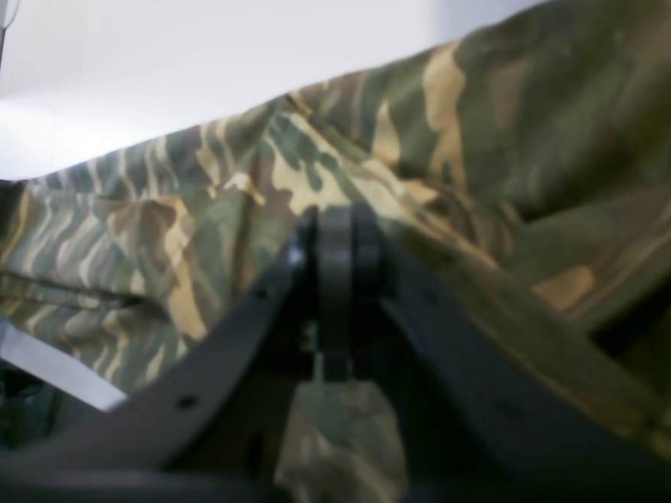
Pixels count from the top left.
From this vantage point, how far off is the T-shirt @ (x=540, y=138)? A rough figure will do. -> 0.13 m from the camera.
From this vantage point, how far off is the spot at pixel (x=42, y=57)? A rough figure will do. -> 0.47 m from the camera.
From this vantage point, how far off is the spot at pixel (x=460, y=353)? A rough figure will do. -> 0.07 m from the camera.
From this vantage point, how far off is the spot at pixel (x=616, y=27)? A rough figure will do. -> 0.12 m from the camera.
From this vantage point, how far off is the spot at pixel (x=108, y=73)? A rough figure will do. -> 0.36 m from the camera.
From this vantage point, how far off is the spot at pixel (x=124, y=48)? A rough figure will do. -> 0.35 m from the camera.
